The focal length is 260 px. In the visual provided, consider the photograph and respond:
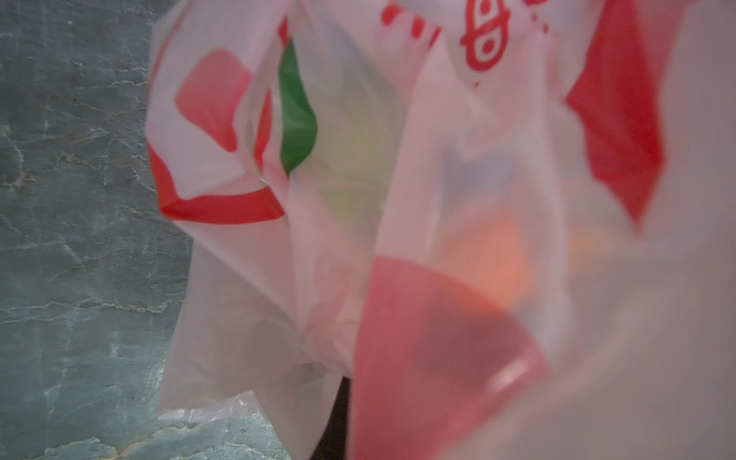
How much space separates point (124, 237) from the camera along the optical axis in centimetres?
13.0

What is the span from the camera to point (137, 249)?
0.430ft

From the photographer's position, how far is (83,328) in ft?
0.403

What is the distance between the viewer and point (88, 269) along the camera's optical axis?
0.124m

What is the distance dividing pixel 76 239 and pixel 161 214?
0.036 metres

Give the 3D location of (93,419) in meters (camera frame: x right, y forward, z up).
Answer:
(-0.130, 0.122, -0.089)

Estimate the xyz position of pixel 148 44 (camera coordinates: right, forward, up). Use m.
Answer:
(-0.117, 0.138, 0.088)

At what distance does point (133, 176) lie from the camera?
132 millimetres

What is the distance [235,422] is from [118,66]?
0.615 ft

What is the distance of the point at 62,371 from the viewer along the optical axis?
120 mm

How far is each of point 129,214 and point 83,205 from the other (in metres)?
0.019

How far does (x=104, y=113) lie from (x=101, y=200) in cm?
4.2

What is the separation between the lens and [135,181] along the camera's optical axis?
132 mm

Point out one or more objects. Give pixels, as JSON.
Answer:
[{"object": "bag", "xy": [239, 279]}]

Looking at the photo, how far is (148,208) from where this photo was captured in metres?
0.134
